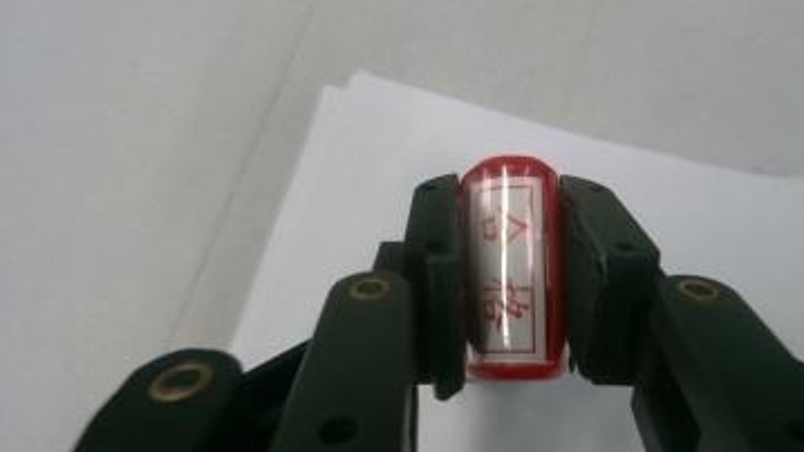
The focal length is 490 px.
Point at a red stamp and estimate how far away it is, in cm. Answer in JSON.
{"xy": [511, 269], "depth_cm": 10.1}
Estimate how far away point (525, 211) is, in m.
0.103
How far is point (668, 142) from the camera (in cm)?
14.1
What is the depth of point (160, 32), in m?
0.163
